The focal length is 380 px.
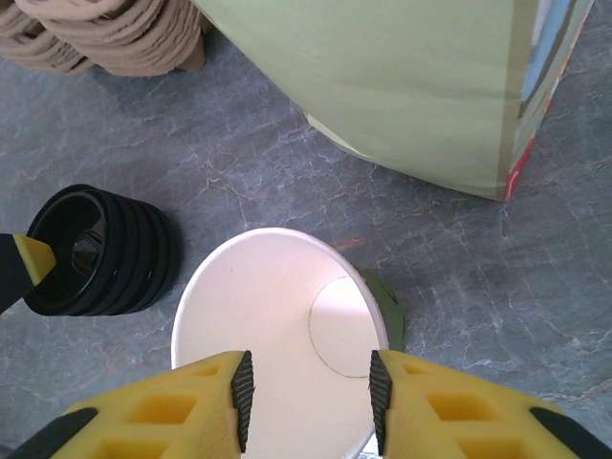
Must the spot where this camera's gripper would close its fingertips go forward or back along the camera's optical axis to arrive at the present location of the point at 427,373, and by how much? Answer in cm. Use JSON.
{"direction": "back", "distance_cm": 1.7}

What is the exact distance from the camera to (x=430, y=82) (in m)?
0.099

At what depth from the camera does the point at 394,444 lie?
0.233ft

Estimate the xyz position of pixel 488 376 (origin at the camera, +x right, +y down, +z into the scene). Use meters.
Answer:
(0.095, 0.079, 0.197)

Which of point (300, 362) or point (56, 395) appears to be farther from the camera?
point (56, 395)

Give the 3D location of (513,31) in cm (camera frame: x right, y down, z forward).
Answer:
(4.0, -3.8, 7.2)

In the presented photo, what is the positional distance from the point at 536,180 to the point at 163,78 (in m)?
0.312

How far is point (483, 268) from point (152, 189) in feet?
0.875

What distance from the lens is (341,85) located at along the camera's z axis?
117 mm

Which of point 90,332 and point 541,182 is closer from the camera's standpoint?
point 541,182

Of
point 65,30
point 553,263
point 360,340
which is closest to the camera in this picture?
point 553,263

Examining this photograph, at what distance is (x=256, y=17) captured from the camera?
101 millimetres

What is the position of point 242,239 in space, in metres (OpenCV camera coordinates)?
(-0.026, 0.005, 0.142)

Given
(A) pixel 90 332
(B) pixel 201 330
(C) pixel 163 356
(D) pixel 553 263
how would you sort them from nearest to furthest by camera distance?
(B) pixel 201 330 → (D) pixel 553 263 → (C) pixel 163 356 → (A) pixel 90 332

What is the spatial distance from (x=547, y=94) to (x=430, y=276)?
0.376ft

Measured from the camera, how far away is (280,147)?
0.275 meters

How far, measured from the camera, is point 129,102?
0.355 m

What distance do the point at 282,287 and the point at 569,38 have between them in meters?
0.154

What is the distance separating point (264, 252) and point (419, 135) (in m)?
0.077

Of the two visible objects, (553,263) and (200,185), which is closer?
(553,263)

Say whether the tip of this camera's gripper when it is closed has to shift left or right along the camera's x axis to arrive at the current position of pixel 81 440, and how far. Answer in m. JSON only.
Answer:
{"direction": "left", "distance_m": 0.035}

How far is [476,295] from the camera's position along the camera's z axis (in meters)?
0.205

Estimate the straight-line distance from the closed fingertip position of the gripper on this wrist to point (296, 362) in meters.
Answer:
0.123

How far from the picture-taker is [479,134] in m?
0.123

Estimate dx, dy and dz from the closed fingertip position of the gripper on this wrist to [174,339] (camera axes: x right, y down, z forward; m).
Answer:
(-0.055, 0.011, 0.057)

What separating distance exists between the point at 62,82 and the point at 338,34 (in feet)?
1.441

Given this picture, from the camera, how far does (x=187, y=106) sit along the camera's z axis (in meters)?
0.321
